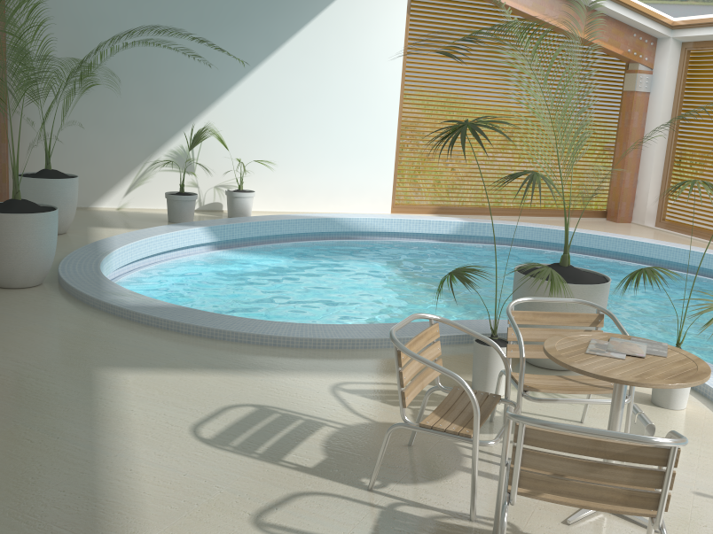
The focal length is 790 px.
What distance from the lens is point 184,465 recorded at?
3690 mm

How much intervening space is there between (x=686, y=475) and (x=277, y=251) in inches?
271

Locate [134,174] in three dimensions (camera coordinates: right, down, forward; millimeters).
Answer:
(-3050, -1280, 10859)

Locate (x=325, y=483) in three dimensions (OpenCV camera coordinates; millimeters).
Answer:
(-144, 990, 3608)

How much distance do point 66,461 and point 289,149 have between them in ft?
27.1

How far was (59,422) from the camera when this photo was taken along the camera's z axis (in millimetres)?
4056

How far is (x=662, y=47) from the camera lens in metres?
12.6

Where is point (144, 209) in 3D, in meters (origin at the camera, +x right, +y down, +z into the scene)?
(-2.94, -0.80, 11.00)

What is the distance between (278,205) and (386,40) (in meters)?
2.90

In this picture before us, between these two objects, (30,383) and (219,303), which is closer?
(30,383)

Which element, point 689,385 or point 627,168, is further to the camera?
point 627,168

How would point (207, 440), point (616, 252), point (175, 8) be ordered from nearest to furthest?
point (207, 440) < point (175, 8) < point (616, 252)

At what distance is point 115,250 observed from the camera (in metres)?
7.91

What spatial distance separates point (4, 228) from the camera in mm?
6265

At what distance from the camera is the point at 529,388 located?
396cm

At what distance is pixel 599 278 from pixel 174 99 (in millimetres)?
7229

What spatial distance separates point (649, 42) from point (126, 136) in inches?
328

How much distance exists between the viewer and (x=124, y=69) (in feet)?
34.5

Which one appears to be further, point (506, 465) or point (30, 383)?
point (30, 383)

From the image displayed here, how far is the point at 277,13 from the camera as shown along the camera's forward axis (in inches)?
433

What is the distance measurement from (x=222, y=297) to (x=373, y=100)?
203 inches

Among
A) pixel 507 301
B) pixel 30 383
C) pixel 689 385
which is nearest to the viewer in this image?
pixel 689 385

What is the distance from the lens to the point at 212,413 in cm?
430
